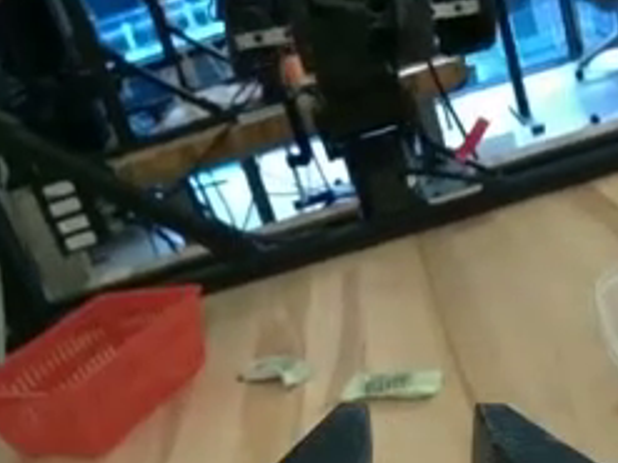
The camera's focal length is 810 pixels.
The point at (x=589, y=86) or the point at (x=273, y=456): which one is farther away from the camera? The point at (x=589, y=86)
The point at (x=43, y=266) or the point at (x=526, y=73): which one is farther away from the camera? The point at (x=526, y=73)
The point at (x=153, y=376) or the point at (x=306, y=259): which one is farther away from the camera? The point at (x=306, y=259)
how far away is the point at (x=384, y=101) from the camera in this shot 72.0 cm
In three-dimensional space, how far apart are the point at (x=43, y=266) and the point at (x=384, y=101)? 36.1 cm
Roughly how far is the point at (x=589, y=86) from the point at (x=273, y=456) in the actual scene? 433.9 cm
